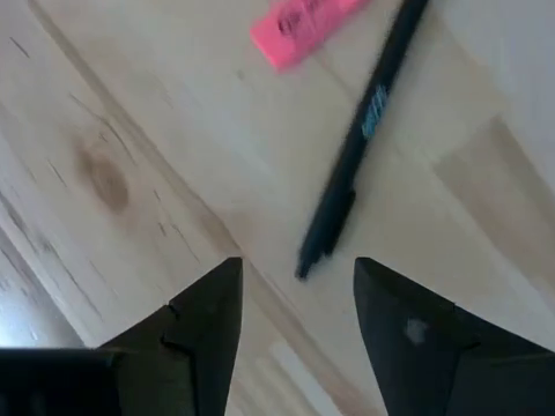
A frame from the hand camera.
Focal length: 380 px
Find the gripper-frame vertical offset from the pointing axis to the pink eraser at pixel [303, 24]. 3.0 inches up
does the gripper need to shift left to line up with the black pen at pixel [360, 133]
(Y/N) N
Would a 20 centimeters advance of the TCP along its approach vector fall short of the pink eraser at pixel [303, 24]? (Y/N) N
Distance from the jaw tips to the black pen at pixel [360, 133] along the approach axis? 2.1 inches
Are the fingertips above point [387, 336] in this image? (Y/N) Y
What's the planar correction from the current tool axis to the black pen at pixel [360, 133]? 1.0 inches right, then 1.3 inches up
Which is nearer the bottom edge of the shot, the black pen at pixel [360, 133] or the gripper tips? the gripper tips
